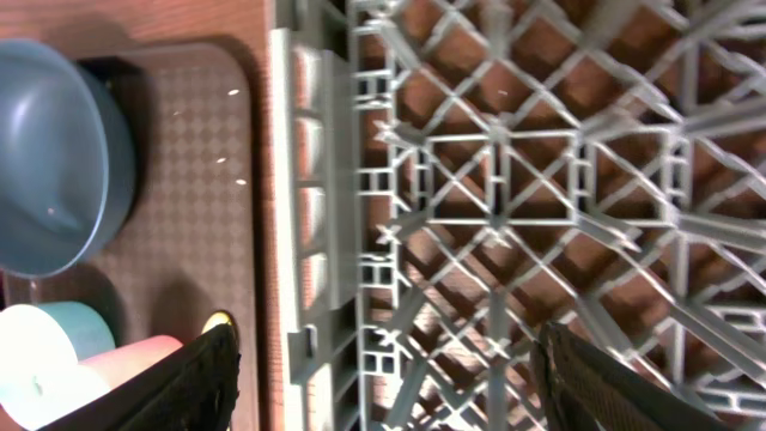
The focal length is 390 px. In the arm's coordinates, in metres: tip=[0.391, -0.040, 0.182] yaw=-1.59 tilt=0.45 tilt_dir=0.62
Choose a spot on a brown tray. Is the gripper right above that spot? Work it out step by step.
Brown tray: pixel (171, 273)
Spot straight below the gripper: (452, 250)
Offset right in the picture ≈ -0.252 m
Offset up in the picture ≈ -0.038 m
Picture right, in the arm's axes = (cos(yaw), sin(yaw)) = (cos(-1.59), sin(-1.59)) = (-0.019, -1.000)
Picture up, in the arm's axes = (-sin(yaw), cos(yaw)) = (1.000, -0.019)
Move = offset right · picture right + offset up · picture up = -0.252 · (-0.019, -1.000) + (-0.038) · (1.000, -0.019) = (-0.033, 0.253) m
Target = tip + move = (0.391, -0.040) + (-0.033, 0.253) = (0.358, 0.213) m
Length of the move = √((-0.033)² + 0.253²) = 0.255 m
Lined up (within 0.02 m)? 0.255 ≥ 0.02, so no
